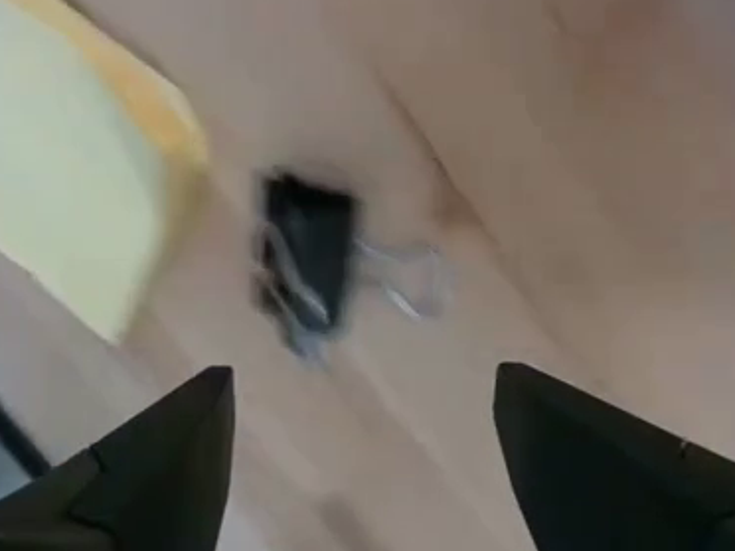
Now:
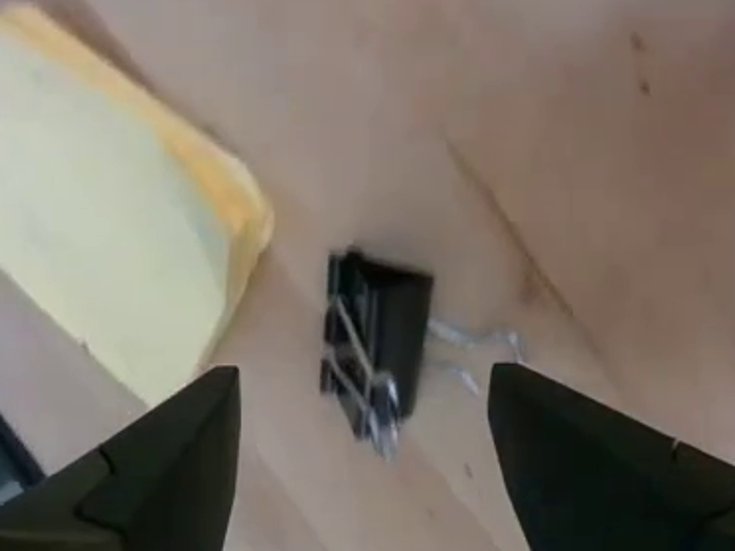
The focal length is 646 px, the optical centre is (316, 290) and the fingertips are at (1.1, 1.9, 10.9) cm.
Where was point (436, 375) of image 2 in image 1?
[362, 292]
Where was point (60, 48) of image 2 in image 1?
out of view
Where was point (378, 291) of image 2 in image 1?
[310, 214]
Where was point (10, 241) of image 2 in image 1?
out of view
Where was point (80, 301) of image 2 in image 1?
[18, 225]
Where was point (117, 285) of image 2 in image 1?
[55, 210]
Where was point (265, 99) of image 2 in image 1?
[196, 26]
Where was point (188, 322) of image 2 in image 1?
[123, 244]
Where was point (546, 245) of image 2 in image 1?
[461, 168]
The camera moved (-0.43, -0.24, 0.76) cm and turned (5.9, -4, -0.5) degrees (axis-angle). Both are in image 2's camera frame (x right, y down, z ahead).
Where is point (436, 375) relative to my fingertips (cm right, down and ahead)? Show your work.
In image 1: (362, 292)
Lens distortion: small
Without the rotation = (362, 292) rotated by (-5.9, 4, 0.5) degrees = (408, 360)
Disparity in x = 408 - 436 = -28 px
Pixels from centre = 408 - 316 = 92 px
Depth = (focal length * move right - pixels from centre * move ahead) / disparity = (646 * (-0.43) - 92 * 0.76) / (-28) = (-277.78 - 69.92) / (-28) = -347.7 / (-28) = 12.4 cm
Right of the camera = (x - centre x) * depth / focal length = (436 - 316) * 12.4 / 646 = 2.3 cm
Down from the camera = (y - centre y) * depth / focal length = (375 - 290) * 12.4 / 646 = 1.6 cm
Offset = (right, down, depth) - fingertips = (2.3, 1.6, 12.4) - (1.1, 1.9, 10.9) = (1.2, -0.3, 1.5) cm
Between the fingers? maybe
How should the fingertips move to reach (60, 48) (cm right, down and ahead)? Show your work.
In image 1: out of view, so can't triangulate
Depth by eye: about 13.6 cm
Right of the camera = (x - centre x) * depth / focal length = (60 - 316) * 13.6 / 646 = -5.4 cm
Down from the camera = (y - centre y) * depth / focal length = (48 - 290) * 13.6 / 646 = -5.1 cm
Offset = (right, down, depth) - fingertips = (-5.4, -5.1, 13.6) - (1.1, 1.9, 10.9) = (-6.5, -7.0, 2.7) cm
Between the fingers? no
